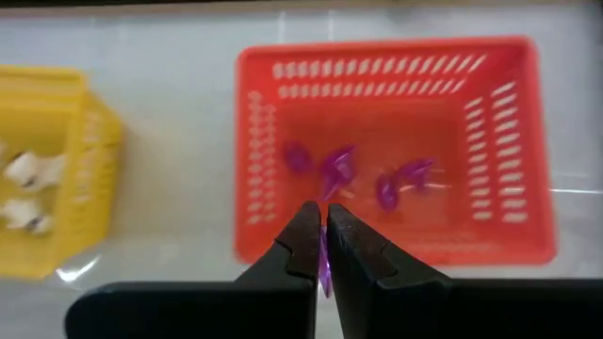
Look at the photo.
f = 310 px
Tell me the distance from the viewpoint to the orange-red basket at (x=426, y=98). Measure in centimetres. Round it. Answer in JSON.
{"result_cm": 21}
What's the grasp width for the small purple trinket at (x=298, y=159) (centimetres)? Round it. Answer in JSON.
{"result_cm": 2}
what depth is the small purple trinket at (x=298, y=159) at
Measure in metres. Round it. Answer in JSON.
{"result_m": 0.21}
